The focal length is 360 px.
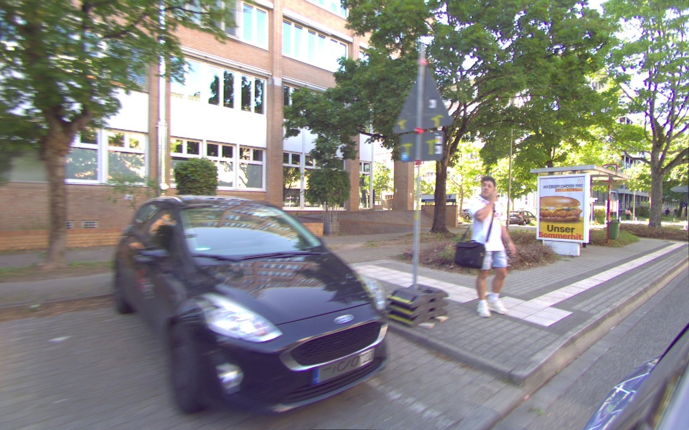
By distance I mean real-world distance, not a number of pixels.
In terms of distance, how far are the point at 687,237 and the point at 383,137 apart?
609 inches

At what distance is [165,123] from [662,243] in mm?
20584

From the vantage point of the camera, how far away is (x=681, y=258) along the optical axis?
10050 mm

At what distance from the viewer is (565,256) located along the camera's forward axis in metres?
9.62

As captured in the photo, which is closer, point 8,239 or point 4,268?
point 4,268

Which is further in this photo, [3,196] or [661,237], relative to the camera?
[661,237]

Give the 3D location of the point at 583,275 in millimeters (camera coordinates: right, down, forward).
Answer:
(4854, 1240, 7101)

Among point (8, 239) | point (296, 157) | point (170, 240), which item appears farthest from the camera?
point (296, 157)

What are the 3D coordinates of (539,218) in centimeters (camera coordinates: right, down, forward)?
(593, 22, 1058)

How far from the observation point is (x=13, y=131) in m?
6.36

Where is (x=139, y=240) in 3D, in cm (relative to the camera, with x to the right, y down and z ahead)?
(-212, 30, 376)

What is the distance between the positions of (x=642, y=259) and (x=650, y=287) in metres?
3.83

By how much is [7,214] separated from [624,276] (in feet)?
58.2

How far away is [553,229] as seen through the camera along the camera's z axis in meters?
10.5

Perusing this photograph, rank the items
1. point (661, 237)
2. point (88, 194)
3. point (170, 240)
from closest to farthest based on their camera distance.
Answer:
1. point (170, 240)
2. point (88, 194)
3. point (661, 237)

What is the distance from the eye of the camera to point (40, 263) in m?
6.29

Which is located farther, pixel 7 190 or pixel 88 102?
pixel 7 190

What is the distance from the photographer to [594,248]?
37.8 feet

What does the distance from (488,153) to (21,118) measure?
21.9m

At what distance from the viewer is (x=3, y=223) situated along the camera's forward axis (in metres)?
12.0

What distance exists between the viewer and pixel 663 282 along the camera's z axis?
720 cm

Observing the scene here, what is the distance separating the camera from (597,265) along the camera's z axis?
8.33m

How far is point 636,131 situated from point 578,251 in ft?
42.0
